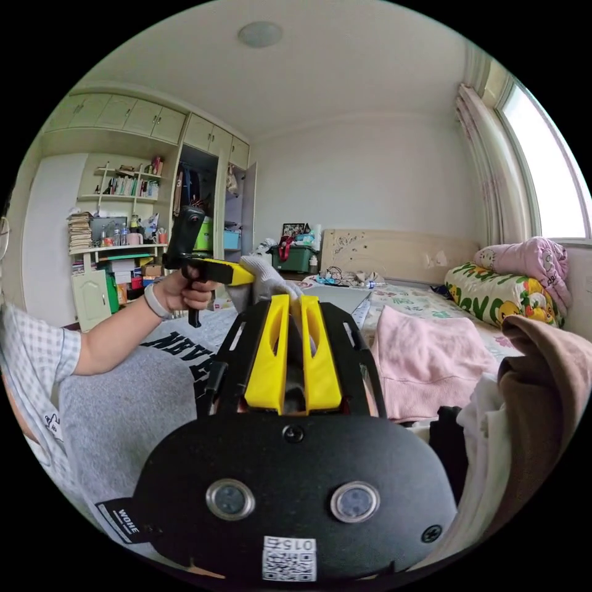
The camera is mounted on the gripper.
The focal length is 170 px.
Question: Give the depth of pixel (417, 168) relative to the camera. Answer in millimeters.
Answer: roughly 1751 millimeters

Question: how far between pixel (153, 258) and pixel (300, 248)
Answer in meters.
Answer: roughly 2.206 meters

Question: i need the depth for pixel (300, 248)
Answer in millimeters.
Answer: roughly 2360 millimeters

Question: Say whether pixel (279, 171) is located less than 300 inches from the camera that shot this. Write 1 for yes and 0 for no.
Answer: 1

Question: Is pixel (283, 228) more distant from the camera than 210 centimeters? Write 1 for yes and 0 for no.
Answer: 1

